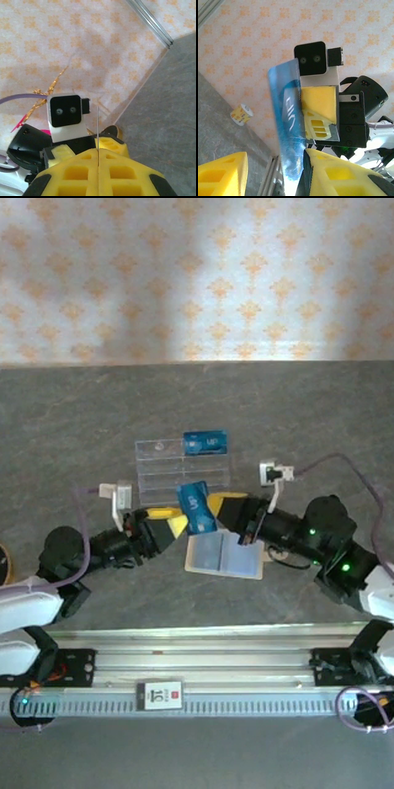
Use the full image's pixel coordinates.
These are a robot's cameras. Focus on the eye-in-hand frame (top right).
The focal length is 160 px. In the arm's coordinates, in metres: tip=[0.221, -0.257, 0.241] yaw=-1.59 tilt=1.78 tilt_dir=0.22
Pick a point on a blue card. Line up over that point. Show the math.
Blue card: at (285, 118)
Where the gripper would land: (277, 157)
Error right in the image: about -0.013 m (measured parallel to the ground, though from here the point appears right of the landing spot)
Error up in the image: about 0.003 m
Image right, in the arm's axes = (cos(yaw), sin(yaw)) = (cos(-1.59), sin(-1.59)) = (-0.019, -1.000)
Image up, in the arm's axes = (-sin(yaw), cos(yaw)) = (1.000, -0.019)
Move = error right * image right + error up * image up = -0.013 * (-0.019, -1.000) + 0.003 * (1.000, -0.019) = (0.003, 0.013) m
New position = tip + move = (0.221, -0.257) + (0.003, 0.013) = (0.224, -0.244) m
Length of the move = sqrt(0.003^2 + 0.013^2) = 0.013 m
Lined up already (within 0.02 m)? 0.013 < 0.02, so yes
